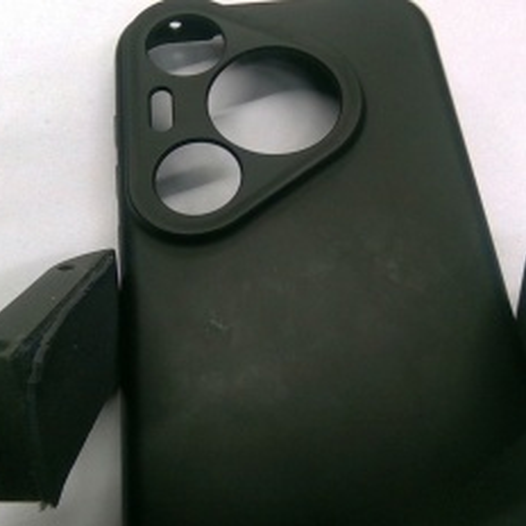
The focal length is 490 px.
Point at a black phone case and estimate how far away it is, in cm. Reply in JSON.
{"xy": [332, 420], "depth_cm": 8.1}
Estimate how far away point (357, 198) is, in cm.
9.3
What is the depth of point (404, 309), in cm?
8.7
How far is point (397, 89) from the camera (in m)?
0.10
